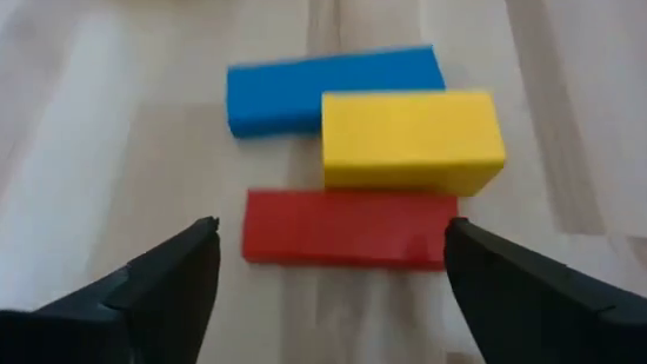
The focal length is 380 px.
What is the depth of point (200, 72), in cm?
18.4
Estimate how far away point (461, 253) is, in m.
0.095
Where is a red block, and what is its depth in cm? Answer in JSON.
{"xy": [365, 229], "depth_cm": 13.4}
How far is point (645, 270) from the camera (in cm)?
13.6
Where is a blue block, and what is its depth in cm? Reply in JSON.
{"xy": [274, 99], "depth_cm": 15.7}
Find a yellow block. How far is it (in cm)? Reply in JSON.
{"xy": [407, 140], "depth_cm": 13.0}
